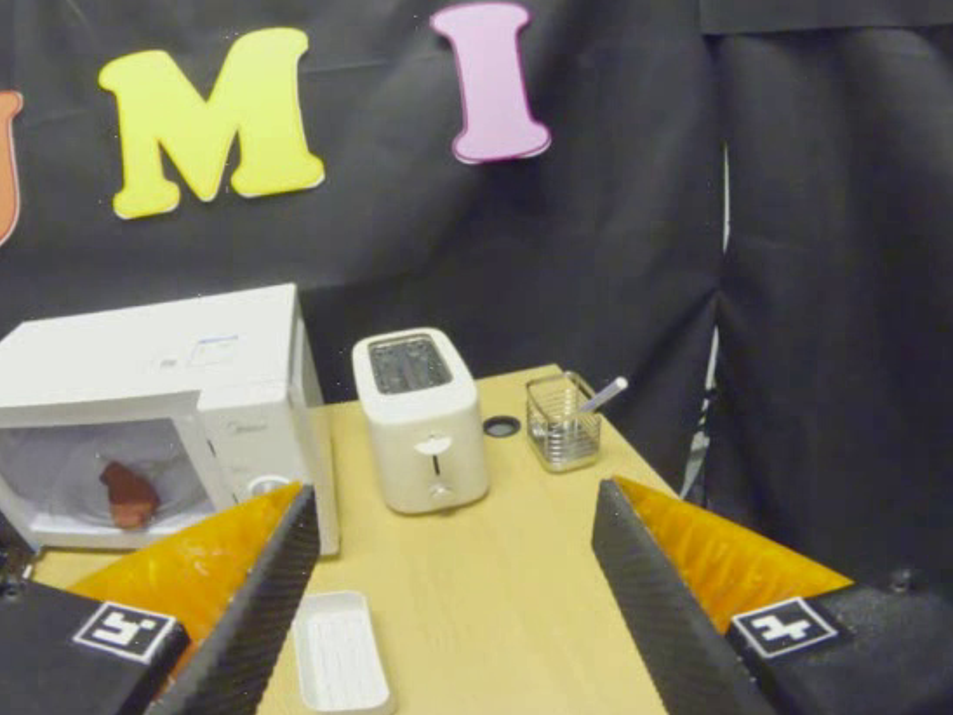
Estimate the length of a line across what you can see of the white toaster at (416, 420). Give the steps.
Real size ~ 11.9 cm
Opposite edges: (369, 432), (478, 405)
Size in pixels = sqrt((478 - 369)**2 + (432 - 405)**2) = 112 px
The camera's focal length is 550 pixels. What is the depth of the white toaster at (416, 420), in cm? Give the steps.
Depth = focal length * real size / size in pixels = 550 * 11.9 / 112 = 58.4 cm
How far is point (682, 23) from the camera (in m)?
0.88
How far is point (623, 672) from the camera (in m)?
0.34
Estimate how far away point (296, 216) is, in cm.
88.7
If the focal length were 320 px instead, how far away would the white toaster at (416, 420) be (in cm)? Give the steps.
Depth = focal length * real size / size in pixels = 320 * 11.9 / 112 = 34.0 cm
